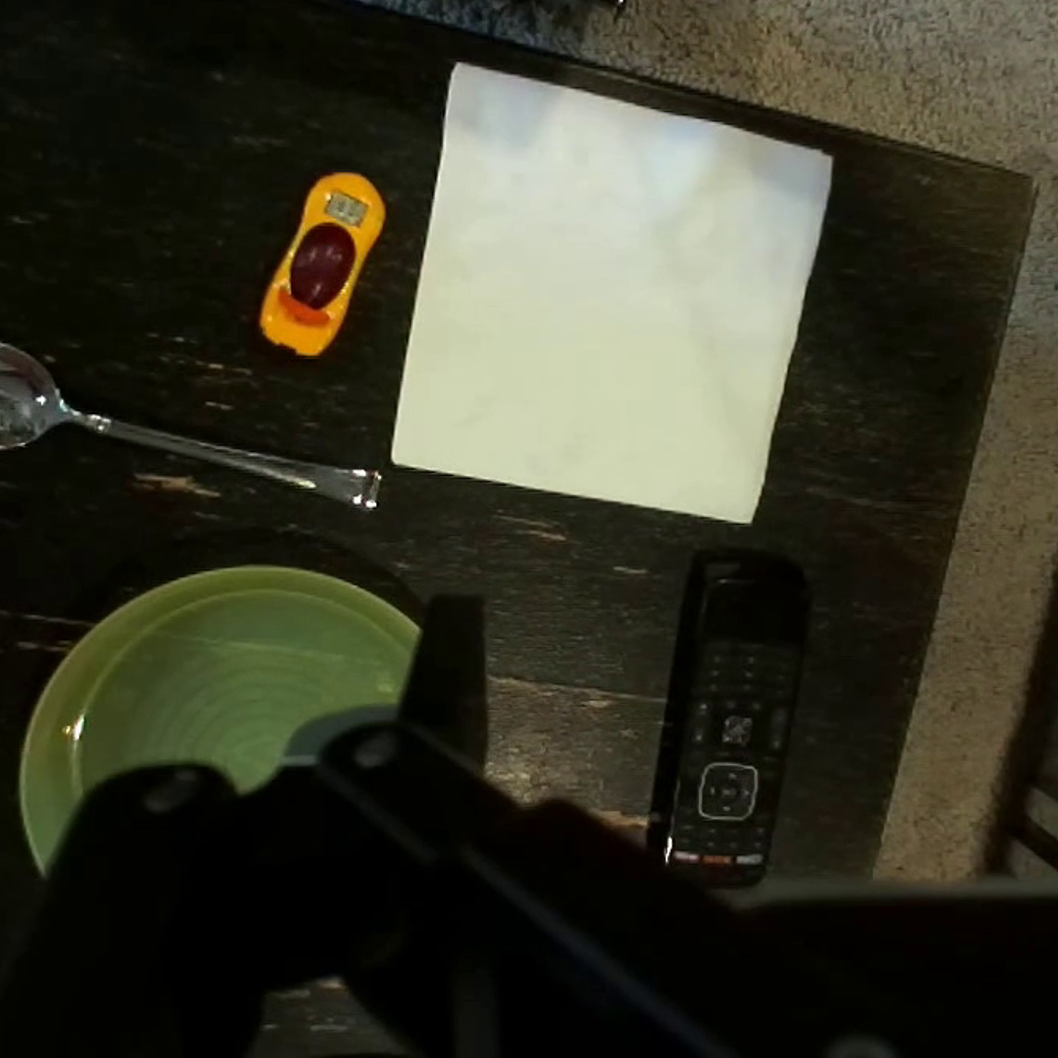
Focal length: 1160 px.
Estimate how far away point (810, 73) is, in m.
0.890
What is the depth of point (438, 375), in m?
0.489
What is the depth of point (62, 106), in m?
0.445
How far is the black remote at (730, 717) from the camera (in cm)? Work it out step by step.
True size ~ 5.9 cm
Edge pixels: (666, 707), (791, 727)
Size in the image = sqrt((791 - 666)**2 + (727 - 707)**2) = 127 px
Depth = focal length * true size / size in the image = 1160 * 5.9 / 127 = 53.9 cm
